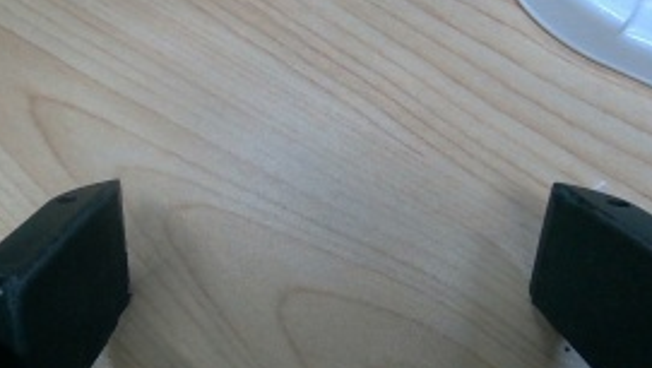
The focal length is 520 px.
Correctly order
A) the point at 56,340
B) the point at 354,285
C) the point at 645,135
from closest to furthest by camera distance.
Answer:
the point at 56,340
the point at 354,285
the point at 645,135

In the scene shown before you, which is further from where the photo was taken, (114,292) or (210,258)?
(210,258)

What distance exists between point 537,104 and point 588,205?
0.051 meters

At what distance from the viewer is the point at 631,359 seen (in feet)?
0.240

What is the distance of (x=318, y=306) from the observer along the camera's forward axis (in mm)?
100

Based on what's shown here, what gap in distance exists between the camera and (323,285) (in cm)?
10.2

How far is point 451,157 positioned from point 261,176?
42 millimetres

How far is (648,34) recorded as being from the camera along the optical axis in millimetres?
127

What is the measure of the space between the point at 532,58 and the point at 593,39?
0.014 metres

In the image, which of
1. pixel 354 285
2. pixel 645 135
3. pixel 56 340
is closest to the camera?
pixel 56 340

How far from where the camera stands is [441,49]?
13.3 centimetres

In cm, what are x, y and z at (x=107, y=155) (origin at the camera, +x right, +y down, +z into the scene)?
(-4.9, -0.6, 11.2)

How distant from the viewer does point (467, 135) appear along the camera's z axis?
0.121 meters

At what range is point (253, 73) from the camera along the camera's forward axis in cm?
12.6

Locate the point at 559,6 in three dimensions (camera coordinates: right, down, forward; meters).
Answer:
(0.057, -0.044, 0.135)

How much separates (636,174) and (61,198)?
11.6cm

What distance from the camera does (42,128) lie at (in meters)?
0.114

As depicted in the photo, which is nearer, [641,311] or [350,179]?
[641,311]

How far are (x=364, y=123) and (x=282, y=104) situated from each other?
0.064 feet

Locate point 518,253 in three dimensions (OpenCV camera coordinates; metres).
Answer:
(0.038, 0.014, 0.108)

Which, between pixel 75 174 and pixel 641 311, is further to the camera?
pixel 75 174

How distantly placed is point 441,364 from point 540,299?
0.022m

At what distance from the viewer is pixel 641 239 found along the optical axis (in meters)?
0.072
